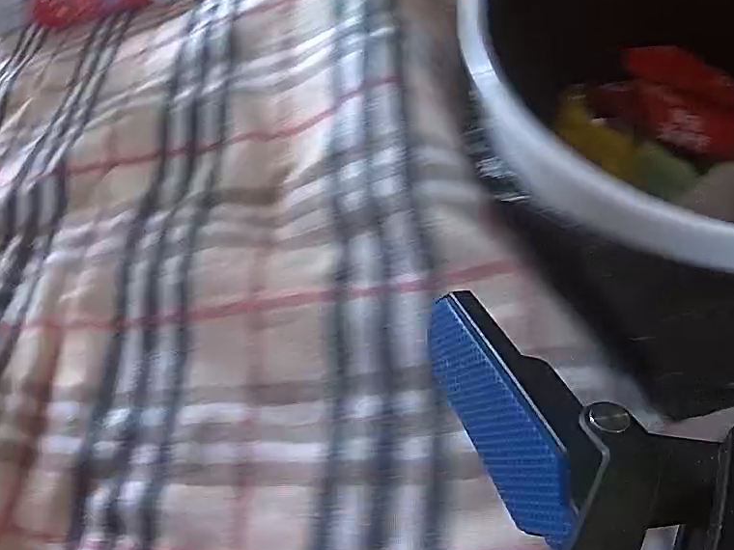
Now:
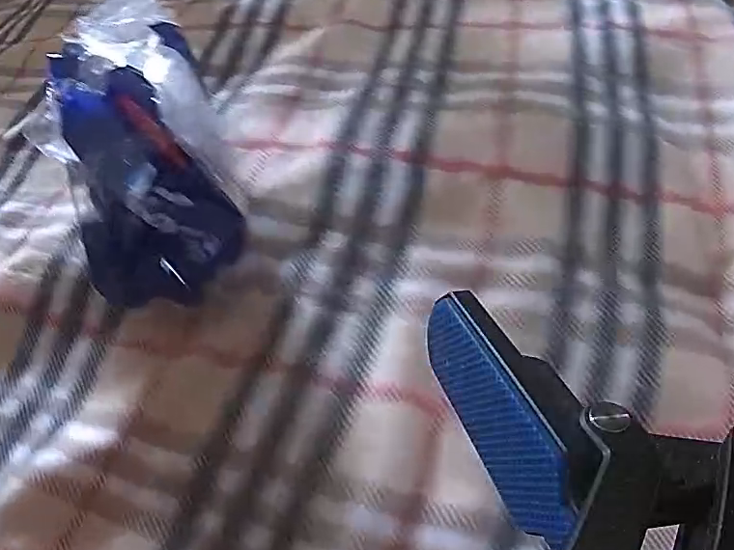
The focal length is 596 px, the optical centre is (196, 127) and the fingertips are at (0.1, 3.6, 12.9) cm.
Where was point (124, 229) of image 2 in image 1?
out of view
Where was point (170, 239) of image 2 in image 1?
out of view
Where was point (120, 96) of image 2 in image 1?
out of view
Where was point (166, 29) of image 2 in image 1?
out of view
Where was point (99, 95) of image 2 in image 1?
out of view
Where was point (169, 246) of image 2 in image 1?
out of view
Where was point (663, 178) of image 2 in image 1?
[233, 126]
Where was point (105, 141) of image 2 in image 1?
out of view
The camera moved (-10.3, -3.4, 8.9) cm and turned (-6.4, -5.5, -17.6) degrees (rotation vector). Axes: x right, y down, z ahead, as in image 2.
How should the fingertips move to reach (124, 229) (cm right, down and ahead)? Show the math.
Match in image 1: out of view, so can't triangulate
Depth by eye ≈ 15.5 cm
Right of the camera = (x - centre x) × depth / focal length = (124 - 196) × 15.5 / 596 = -1.9 cm
Down from the camera = (y - centre y) × depth / focal length = (229 - 127) × 15.5 / 596 = 2.7 cm
Offset = (right, down, depth) - fingertips = (-1.9, 2.7, 15.5) - (0.1, 3.6, 12.9) = (-2.0, -0.9, 2.6) cm
Between the fingers? no
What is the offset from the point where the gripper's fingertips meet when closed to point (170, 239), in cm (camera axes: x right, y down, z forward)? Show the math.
Match in image 1: out of view, so can't triangulate
Depth by eye ≈ 15.2 cm
Right of the camera = (x - centre x) × depth / focal length = (170 - 196) × 15.2 / 596 = -0.7 cm
Down from the camera = (y - centre y) × depth / focal length = (239 - 127) × 15.2 / 596 = 2.9 cm
Offset = (right, down, depth) - fingertips = (-0.7, 2.9, 15.2) - (0.1, 3.6, 12.9) = (-0.8, -0.7, 2.3) cm
Between the fingers? no
